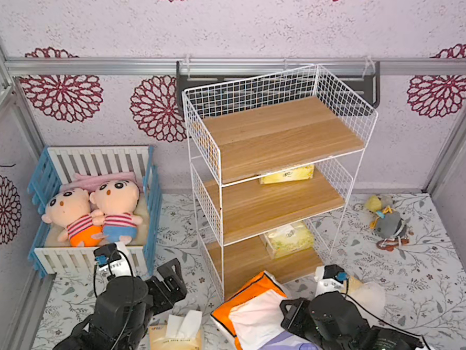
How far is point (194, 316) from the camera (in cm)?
86.2
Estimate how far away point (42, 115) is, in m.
1.066
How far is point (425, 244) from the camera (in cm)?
111.3
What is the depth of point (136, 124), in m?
1.091
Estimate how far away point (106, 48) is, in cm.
92.9
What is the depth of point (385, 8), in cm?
87.3
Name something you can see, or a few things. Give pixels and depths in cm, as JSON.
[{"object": "plush doll blue shorts", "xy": [118, 201], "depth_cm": 100.9}, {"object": "small grey yellow plush toy", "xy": [388, 224], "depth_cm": 108.6}, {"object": "plush doll orange shorts", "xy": [71, 210], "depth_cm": 102.0}]
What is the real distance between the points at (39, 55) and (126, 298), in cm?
73.4
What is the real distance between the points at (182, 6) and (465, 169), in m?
0.879
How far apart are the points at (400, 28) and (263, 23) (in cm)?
31.8
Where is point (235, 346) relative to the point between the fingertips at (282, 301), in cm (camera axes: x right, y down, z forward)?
-9.7, 8.3, -2.3
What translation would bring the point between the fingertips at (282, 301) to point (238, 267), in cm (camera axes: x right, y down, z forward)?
-8.2, -4.6, 25.8
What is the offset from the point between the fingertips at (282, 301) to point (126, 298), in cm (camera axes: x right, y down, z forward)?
-24.7, -5.5, -27.3
